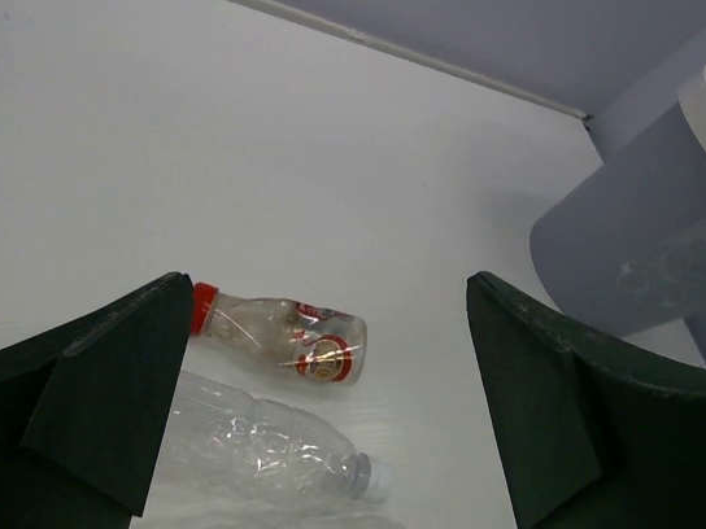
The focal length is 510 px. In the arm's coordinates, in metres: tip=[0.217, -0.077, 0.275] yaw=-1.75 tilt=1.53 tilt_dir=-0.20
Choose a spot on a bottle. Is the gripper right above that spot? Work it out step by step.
Bottle: at (313, 341)
Where the gripper would land: (160, 458)
Error right in the picture ≈ 0.091 m
Error up in the picture ≈ 0.086 m
Picture right, in the arm's axes = (cos(yaw), sin(yaw)) = (cos(-1.75), sin(-1.75)) = (-0.178, -0.984)
Picture up, in the arm's axes = (-sin(yaw), cos(yaw)) = (0.984, -0.178)
Move = error right · picture right + error up · picture up = 0.091 · (-0.178, -0.984) + 0.086 · (0.984, -0.178) = (0.068, -0.105) m
Target = tip + move = (0.217, -0.077) + (0.068, -0.105) = (0.285, -0.182) m
Length of the move = √(0.068² + (-0.105)²) = 0.125 m
Lined up (within 0.02 m)? 0.125 ≥ 0.02, so no
